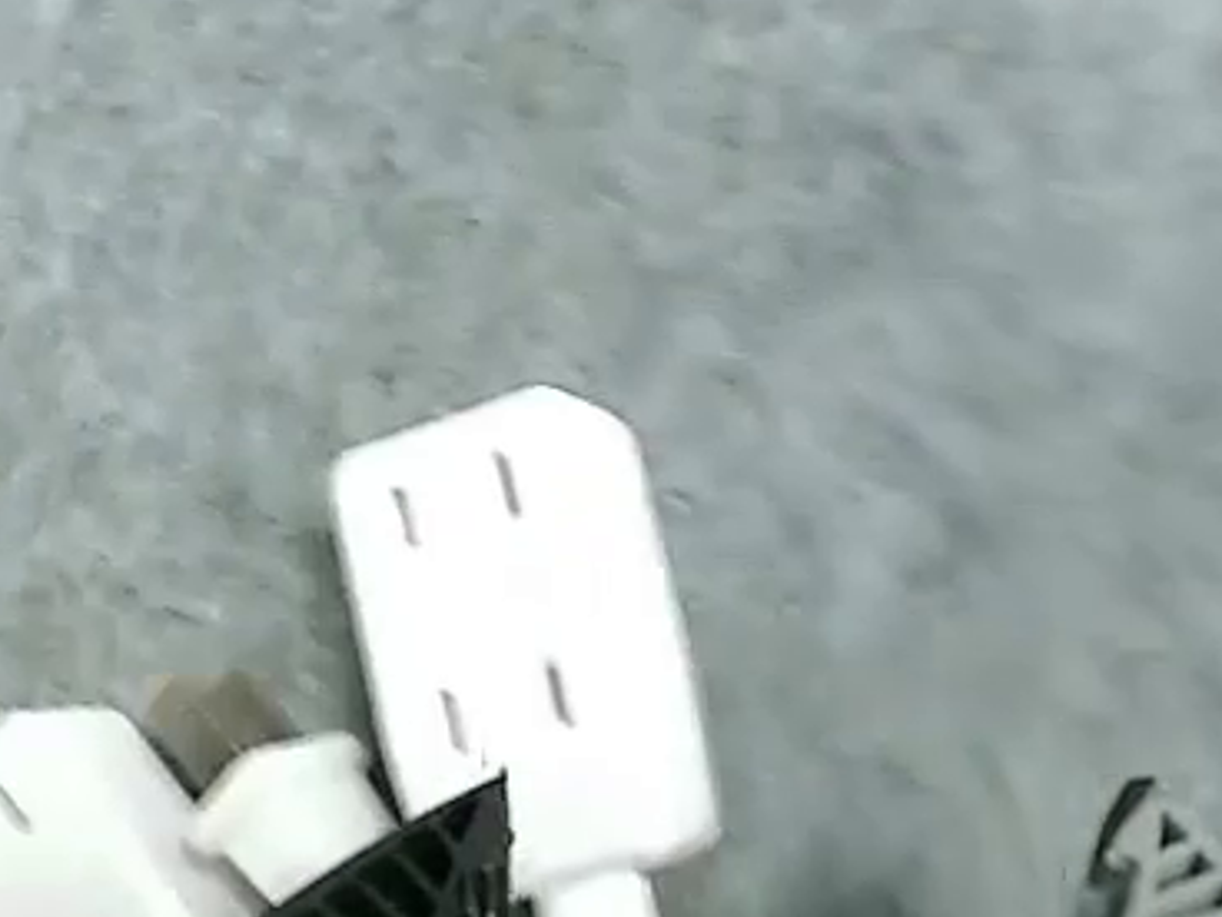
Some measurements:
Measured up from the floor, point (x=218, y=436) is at zero centimetres.
